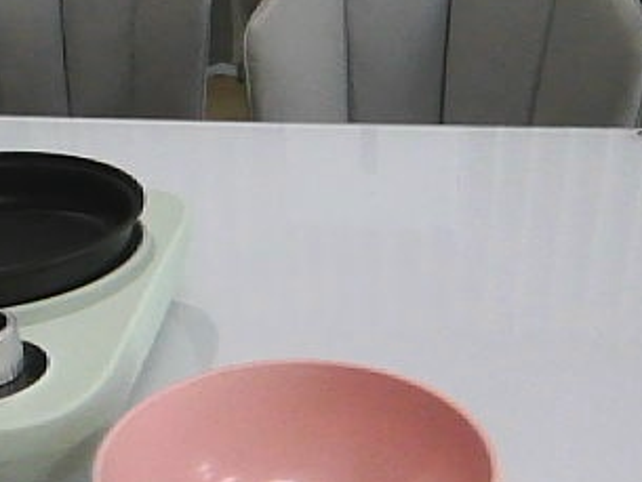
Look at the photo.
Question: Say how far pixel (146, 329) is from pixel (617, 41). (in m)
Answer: 0.888 m

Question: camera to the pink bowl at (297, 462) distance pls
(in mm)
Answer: 391 mm

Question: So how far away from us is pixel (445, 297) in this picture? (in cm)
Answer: 58.3 cm

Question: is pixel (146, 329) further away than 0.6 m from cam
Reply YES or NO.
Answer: NO

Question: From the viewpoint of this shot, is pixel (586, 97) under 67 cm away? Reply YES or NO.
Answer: NO

